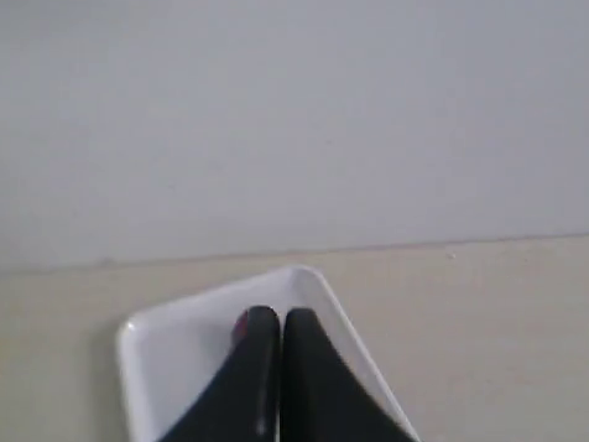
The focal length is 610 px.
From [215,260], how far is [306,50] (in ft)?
0.843

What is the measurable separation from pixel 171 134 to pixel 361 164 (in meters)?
0.170

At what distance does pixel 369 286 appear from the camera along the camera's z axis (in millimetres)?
599

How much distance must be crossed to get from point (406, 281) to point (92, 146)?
319 millimetres

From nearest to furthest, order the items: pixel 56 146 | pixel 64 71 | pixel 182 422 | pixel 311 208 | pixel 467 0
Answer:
1. pixel 182 422
2. pixel 467 0
3. pixel 64 71
4. pixel 56 146
5. pixel 311 208

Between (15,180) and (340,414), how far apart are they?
0.538 metres

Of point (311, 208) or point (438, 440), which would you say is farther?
point (311, 208)

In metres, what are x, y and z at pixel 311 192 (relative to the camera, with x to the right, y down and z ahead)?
(0.015, -0.026, 0.564)

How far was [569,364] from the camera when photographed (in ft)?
1.668

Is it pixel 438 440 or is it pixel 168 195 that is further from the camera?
pixel 168 195

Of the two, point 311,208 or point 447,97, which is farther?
point 311,208

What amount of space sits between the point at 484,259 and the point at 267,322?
54.1 cm

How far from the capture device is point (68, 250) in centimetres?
60.3

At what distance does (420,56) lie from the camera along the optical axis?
0.475m

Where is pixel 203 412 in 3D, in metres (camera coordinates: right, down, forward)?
(-0.012, 0.025, 0.081)

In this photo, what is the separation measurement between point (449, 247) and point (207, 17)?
0.338m

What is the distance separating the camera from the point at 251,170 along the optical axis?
1.797 ft

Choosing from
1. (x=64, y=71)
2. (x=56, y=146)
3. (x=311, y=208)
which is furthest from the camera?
(x=311, y=208)

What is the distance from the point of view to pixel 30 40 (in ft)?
1.530

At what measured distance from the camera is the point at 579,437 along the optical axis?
45.8cm

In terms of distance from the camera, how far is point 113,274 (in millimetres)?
642

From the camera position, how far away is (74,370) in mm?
550

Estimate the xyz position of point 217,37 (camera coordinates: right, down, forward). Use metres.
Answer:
(-0.060, -0.143, 0.469)
